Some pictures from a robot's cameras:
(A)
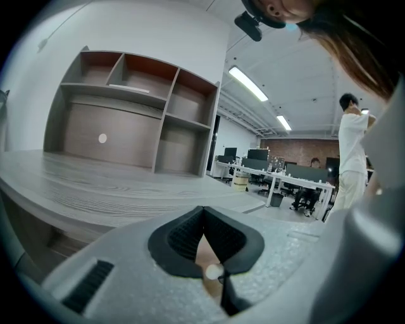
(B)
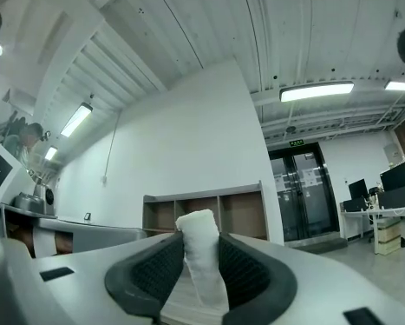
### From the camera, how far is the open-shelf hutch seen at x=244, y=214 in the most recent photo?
About 0.78 m.

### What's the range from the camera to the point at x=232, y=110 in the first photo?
About 3.62 m.

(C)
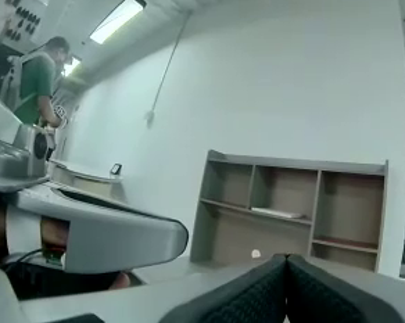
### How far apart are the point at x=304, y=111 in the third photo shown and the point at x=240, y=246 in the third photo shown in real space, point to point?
About 0.77 m.

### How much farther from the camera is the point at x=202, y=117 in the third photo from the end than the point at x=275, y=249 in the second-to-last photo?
0.54 m.

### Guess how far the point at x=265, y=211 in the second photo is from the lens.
About 0.63 m.

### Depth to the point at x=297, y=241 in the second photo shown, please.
About 2.53 m.

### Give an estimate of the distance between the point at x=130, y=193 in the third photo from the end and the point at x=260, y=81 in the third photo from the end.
About 3.05 m.

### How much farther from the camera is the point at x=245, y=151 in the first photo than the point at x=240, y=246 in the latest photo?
3.63 m.

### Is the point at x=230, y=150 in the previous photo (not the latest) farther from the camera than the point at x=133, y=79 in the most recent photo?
No.

